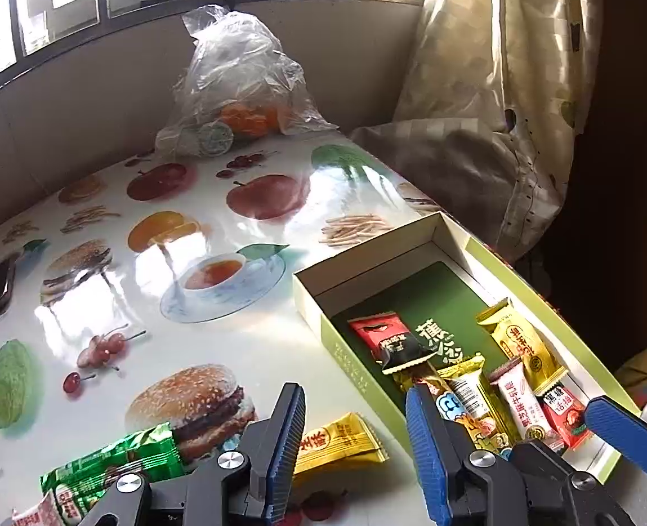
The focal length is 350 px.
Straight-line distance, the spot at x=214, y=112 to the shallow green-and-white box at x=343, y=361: 35.7 centimetres.
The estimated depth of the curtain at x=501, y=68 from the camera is 45.2 centimetres.
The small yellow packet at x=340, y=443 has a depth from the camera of 17.2 centimetres.
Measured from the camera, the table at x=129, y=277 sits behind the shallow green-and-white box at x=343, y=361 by 7.3 centimetres.
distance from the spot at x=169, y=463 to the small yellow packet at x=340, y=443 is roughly 10.4 centimetres
